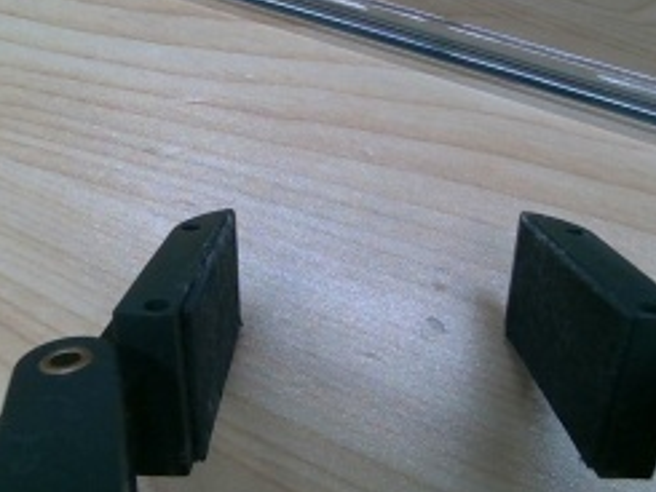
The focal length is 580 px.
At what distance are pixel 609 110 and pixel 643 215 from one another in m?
0.028

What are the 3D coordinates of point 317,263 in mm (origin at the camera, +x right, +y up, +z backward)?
(-2, -3, -113)

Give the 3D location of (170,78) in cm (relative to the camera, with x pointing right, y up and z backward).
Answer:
(-3.7, 3.9, -13.6)

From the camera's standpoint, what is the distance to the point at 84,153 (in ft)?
0.412

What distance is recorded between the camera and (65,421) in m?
0.056

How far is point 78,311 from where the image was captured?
10.8 cm

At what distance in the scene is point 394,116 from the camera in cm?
13.1

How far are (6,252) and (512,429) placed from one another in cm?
10.0

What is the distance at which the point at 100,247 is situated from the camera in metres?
0.114

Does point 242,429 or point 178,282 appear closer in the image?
point 178,282

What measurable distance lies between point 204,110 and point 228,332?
5.9 cm

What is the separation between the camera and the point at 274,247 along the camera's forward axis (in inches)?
4.51

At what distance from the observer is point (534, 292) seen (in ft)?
0.285

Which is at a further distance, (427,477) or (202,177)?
(202,177)

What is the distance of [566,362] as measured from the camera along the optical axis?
7.9 cm

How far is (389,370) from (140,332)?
5.0 cm

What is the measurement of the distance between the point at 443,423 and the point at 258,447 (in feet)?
0.102

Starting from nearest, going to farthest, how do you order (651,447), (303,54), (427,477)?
1. (651,447)
2. (427,477)
3. (303,54)

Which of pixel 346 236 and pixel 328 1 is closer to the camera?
pixel 346 236

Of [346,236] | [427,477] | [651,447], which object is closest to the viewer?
[651,447]

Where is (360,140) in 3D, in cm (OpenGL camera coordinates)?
(0.7, 2.3, -12.7)

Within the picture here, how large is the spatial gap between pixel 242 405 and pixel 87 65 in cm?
9.1

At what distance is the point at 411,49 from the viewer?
140 mm
